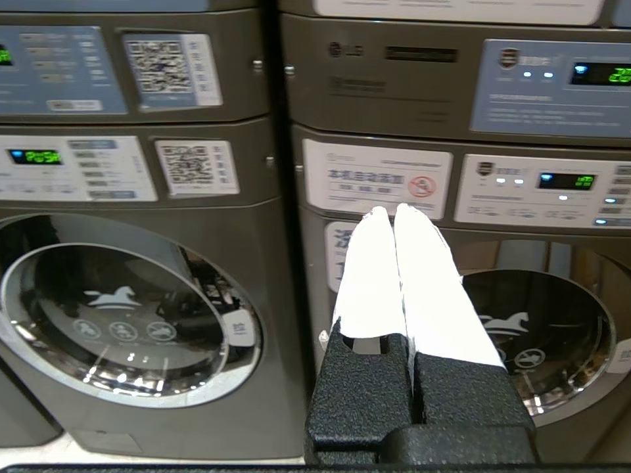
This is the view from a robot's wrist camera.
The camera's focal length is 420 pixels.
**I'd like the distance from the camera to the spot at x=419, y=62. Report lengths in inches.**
18.1 in.

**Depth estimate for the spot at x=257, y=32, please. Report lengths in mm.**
522 mm.

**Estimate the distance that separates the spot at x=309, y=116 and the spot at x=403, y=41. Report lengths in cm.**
14.6 cm.

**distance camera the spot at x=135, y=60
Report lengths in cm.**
52.8 cm.

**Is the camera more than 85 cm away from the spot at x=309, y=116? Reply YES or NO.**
NO.

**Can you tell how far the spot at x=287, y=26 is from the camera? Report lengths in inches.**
19.2 in.

